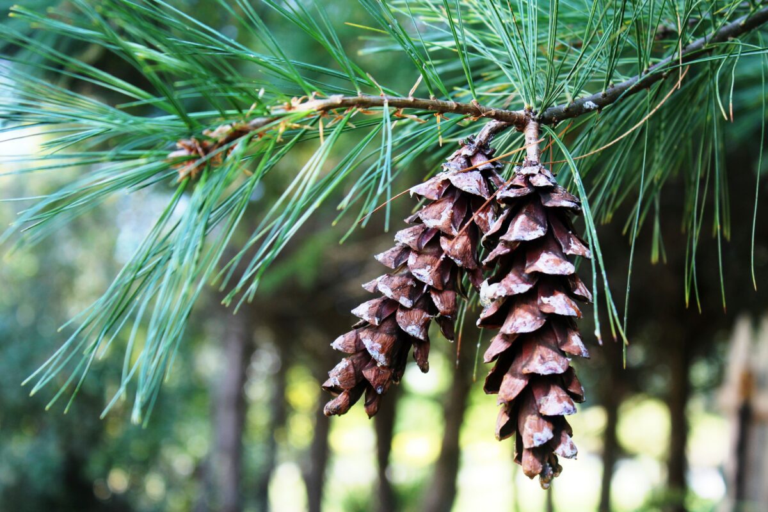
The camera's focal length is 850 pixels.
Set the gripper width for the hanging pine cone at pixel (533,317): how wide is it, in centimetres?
For the hanging pine cone at pixel (533,317), the width is 4 centimetres.
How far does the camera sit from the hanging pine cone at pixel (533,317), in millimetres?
In camera coordinates, the hanging pine cone at pixel (533,317) has a depth of 337 millimetres.
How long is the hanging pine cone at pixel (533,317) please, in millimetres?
Taking its longest dimension, the hanging pine cone at pixel (533,317) measures about 140 millimetres.
